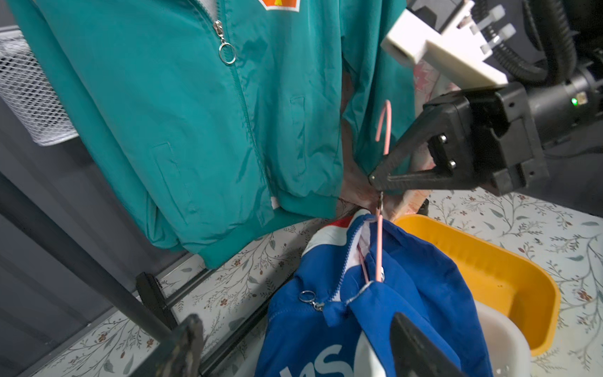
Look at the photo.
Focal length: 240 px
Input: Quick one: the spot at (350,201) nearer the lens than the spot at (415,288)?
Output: No.
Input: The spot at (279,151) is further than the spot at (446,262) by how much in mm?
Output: 94 mm.
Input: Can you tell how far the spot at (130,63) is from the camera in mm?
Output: 250 mm.
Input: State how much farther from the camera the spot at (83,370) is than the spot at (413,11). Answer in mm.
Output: 241 mm.
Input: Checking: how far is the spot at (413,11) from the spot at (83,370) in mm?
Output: 680 mm.
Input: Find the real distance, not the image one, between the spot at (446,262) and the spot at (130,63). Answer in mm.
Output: 404 mm.
